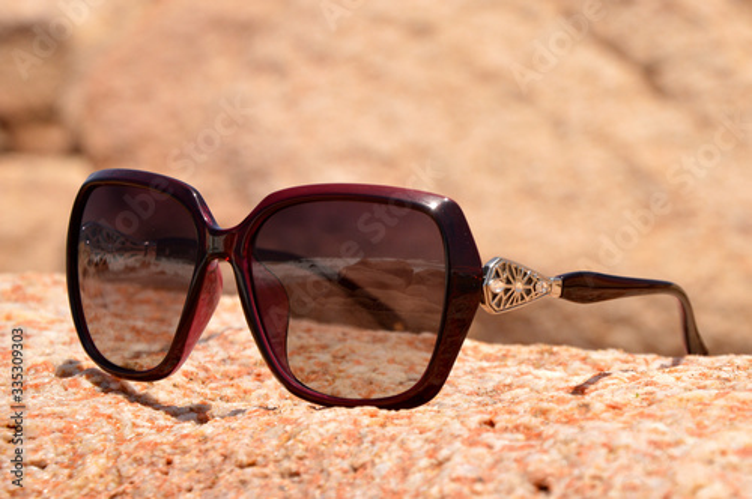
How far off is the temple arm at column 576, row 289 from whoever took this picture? 30.8 centimetres from the camera.
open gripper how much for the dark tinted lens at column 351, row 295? 6.4 centimetres or so.
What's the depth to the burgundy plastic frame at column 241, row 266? 31.6 centimetres.
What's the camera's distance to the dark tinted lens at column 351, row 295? The depth is 31.0 centimetres.
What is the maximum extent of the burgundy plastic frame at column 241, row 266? Best guess, 13.3 centimetres.
